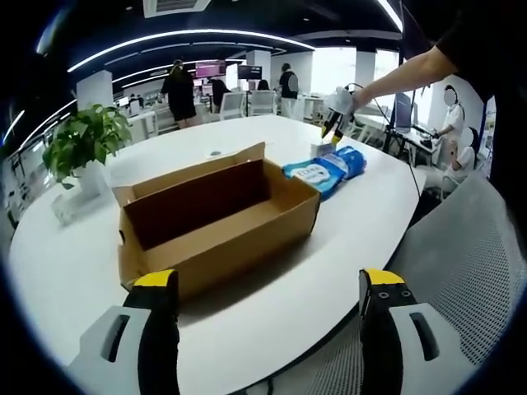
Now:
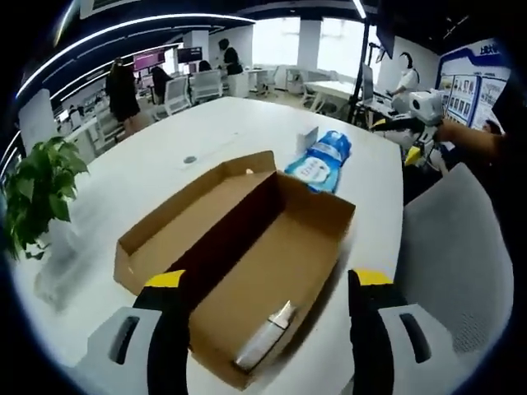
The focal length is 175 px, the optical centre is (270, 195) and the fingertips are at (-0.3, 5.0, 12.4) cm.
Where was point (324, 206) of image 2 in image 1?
[295, 192]
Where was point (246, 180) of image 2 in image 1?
[240, 163]
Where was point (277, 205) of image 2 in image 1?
[263, 191]
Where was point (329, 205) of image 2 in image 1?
[299, 191]
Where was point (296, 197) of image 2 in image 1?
[275, 182]
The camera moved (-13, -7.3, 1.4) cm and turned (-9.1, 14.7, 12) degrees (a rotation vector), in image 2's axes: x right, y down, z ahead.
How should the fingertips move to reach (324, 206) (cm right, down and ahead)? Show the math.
Same point in image 1: (295, 192)
Lens distortion: small
Corrected for the turn = (295, 192) rotated by (9.1, -14.7, -12) degrees = (246, 163)
Disparity in x = 246 - 324 = -78 px
Pixels from centre = 246 - 270 = -24 px
Depth = (focal length × move right - pixels from centre × move ahead) / disparity = (175 × (-13) - (-24) × 1.4) / (-78) = (-2275 - (-33.6)) / (-78) = -2241.4 / (-78) = 28.7 cm
Right of the camera ≈ 9.2 cm
Down from the camera ≈ 1.8 cm
Offset = (right, down, depth) - fingertips = (9.2, 1.8, 28.7) - (-0.3, 5.0, 12.4) = (9.5, -3.2, 16.3) cm
Between the fingers? no
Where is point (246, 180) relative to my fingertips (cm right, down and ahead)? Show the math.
Same point in image 1: (240, 163)
Lens distortion: small
Corrected for the turn = (240, 163) rotated by (9.1, -14.7, -12) degrees = (178, 142)
Disparity in x = 178 - 246 = -68 px
Pixels from centre = 178 - 270 = -92 px
Depth = (focal length × move right - pixels from centre × move ahead) / disparity = (175 × (-13) - (-92) × 1.4) / (-68) = (-2275 - (-128.8)) / (-68) = -2146.2 / (-68) = 31.6 cm
Right of the camera = (x - centre x) × depth / focal length = (246 - 270) × 31.6 / 175 = -4.3 cm
Down from the camera = (y - centre y) × depth / focal length = (180 - 195) × 31.6 / 175 = -2.7 cm
Offset = (right, down, depth) - fingertips = (-4.3, -2.7, 31.6) - (-0.3, 5.0, 12.4) = (-4.0, -7.7, 19.2) cm
Between the fingers? no
